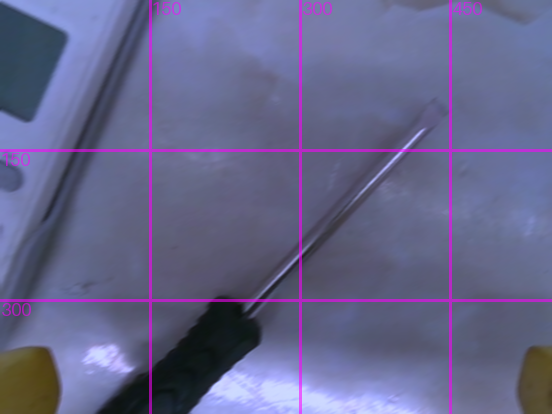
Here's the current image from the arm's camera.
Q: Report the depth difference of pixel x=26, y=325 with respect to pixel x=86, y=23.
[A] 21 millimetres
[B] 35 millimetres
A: [A]
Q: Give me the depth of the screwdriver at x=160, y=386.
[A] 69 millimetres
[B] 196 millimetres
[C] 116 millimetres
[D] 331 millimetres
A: [C]
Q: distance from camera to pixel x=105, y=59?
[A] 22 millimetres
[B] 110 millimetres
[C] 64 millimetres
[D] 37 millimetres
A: [B]
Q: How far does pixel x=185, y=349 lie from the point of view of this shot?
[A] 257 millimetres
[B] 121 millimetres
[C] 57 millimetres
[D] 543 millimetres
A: [B]
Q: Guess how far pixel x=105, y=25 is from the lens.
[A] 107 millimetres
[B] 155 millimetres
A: [A]
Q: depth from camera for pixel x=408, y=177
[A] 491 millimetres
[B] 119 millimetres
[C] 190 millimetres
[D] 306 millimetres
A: [B]
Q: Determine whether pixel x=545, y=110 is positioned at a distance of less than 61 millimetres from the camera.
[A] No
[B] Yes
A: [A]
